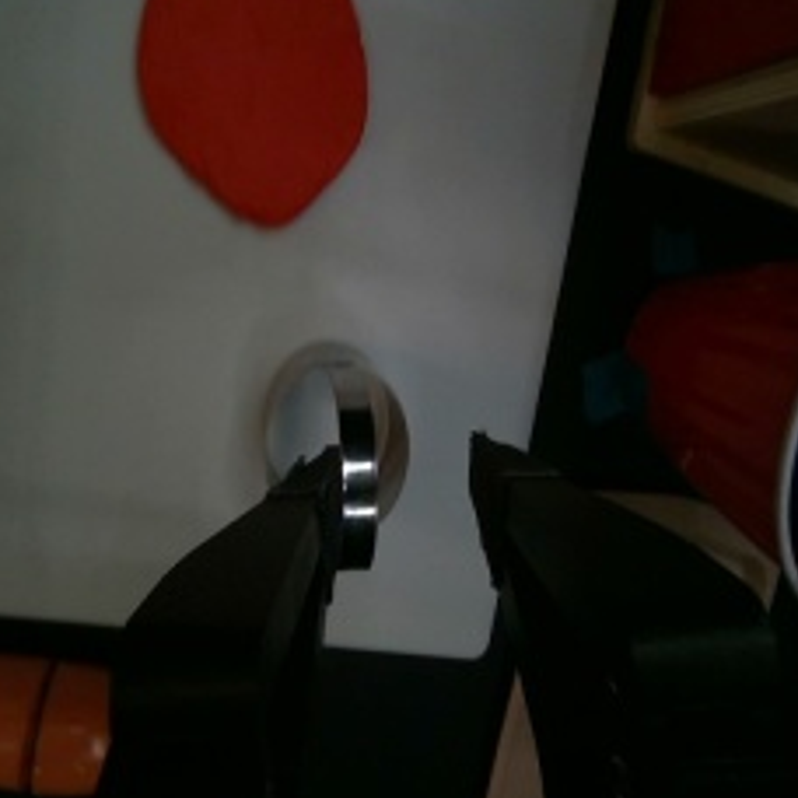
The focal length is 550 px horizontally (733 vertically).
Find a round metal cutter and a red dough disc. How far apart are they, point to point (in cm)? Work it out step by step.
Round metal cutter: pixel (323, 421), depth: about 25.0 cm
Red dough disc: pixel (257, 85), depth: about 22.3 cm
Offset across the image: about 10.7 cm
Depth offset = 25.0 - 22.3 = 2.7 cm
Distance = sqrt(offset across the image^2 + depth offset^2) = sqrt(10.7^2 + 2.7^2) = 11.0 cm
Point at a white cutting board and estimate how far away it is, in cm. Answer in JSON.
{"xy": [141, 376], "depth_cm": 23.1}
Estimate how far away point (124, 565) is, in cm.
23.9
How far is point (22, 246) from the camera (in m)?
0.214
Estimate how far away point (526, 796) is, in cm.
29.5
